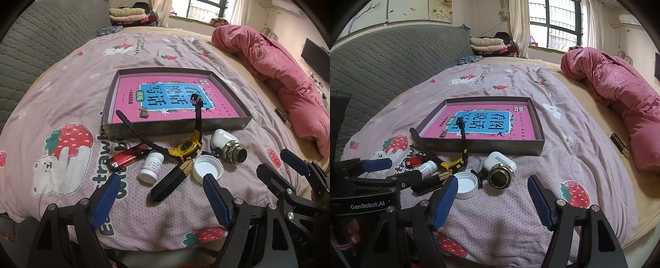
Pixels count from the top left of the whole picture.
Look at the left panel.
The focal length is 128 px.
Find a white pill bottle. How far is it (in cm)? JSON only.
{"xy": [150, 169], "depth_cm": 17.2}
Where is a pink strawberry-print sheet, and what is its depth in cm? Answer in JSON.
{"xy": [68, 107], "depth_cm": 23.8}
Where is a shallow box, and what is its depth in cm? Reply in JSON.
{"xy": [177, 125], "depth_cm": 21.2}
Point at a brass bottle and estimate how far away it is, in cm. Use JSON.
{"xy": [235, 151], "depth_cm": 18.8}
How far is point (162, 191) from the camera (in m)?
0.158
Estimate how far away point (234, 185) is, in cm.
18.3
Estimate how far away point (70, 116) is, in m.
0.226
